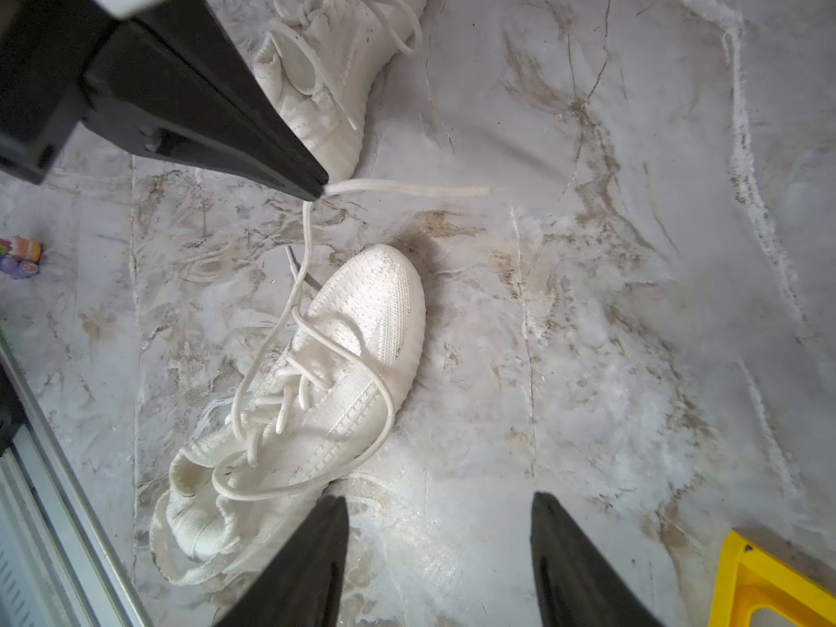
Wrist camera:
Can you tell me how I should move the hand, sideways, vertically and forward or back, to get to the yellow block?
1) right: 15.6 cm, then down: 10.0 cm, then forward: 3.7 cm 2) left: 15.6 cm, then down: 10.0 cm, then forward: 3.7 cm 3) right: 15.6 cm, then up: 10.0 cm, then forward: 3.7 cm 4) left: 15.6 cm, then up: 10.0 cm, then forward: 3.7 cm
=> 1)
